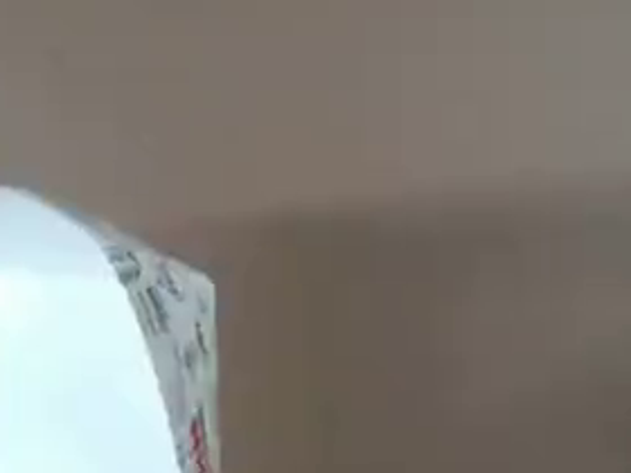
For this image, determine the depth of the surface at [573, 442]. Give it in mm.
I'd estimate 316 mm.

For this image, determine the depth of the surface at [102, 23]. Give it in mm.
I'd estimate 312 mm.

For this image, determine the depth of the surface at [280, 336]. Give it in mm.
I'd estimate 315 mm.

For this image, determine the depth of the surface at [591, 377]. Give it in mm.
I'd estimate 316 mm.

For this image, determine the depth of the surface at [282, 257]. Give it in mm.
I'd estimate 314 mm.

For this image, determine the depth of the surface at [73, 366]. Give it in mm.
I'd estimate 161 mm.

